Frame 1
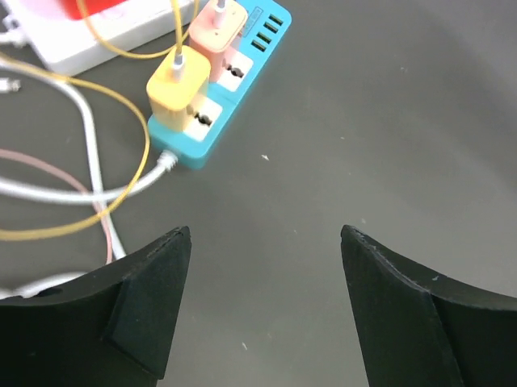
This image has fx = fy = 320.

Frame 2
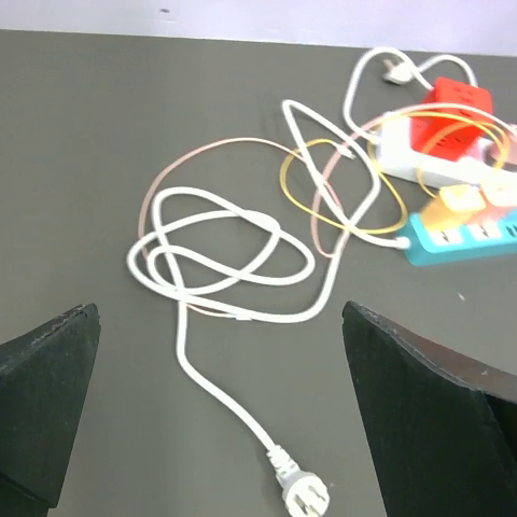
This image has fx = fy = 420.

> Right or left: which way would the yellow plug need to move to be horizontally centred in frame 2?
Left.
